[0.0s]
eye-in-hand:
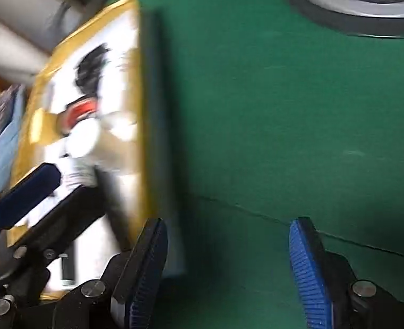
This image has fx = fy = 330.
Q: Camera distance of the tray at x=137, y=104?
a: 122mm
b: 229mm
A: b: 229mm
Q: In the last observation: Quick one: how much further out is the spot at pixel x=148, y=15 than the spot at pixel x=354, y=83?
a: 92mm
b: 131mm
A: b: 131mm
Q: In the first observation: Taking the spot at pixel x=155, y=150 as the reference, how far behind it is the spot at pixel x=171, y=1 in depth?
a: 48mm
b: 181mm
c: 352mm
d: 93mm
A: d: 93mm
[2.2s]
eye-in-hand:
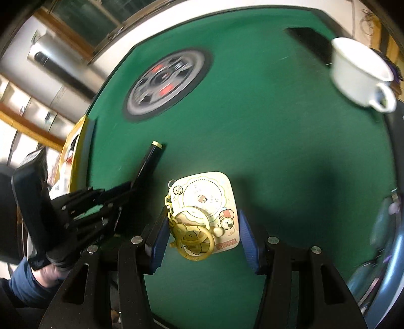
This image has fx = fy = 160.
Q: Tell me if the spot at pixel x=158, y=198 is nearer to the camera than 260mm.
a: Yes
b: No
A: a: Yes
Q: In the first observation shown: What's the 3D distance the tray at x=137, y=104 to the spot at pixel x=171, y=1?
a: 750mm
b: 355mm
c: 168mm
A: c: 168mm
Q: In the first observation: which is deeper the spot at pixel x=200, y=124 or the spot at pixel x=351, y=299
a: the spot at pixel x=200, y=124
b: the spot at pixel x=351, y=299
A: a: the spot at pixel x=200, y=124
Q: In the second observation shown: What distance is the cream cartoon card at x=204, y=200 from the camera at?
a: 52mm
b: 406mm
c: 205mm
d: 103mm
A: d: 103mm
